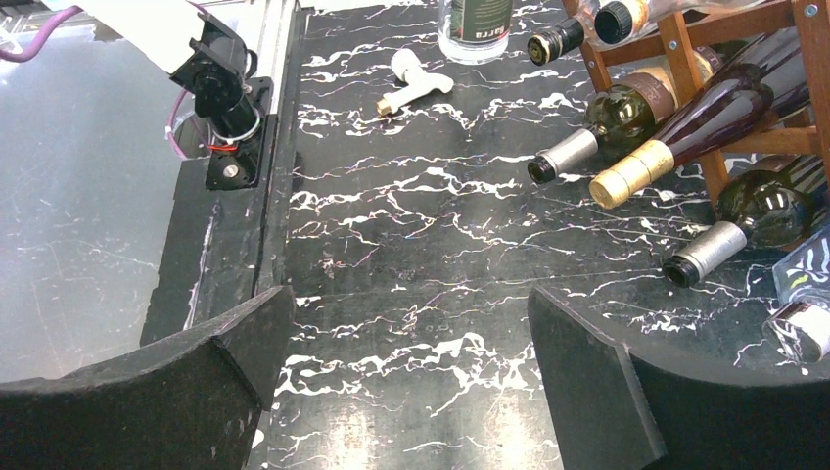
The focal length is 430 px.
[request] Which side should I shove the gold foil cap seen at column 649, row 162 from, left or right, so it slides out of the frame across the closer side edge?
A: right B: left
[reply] B: left
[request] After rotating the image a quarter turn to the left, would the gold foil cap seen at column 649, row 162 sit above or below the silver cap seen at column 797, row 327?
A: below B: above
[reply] A: below
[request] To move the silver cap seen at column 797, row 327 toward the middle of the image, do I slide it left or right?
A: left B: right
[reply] A: left
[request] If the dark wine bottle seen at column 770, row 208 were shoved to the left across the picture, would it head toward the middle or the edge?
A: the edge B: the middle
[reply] B: the middle
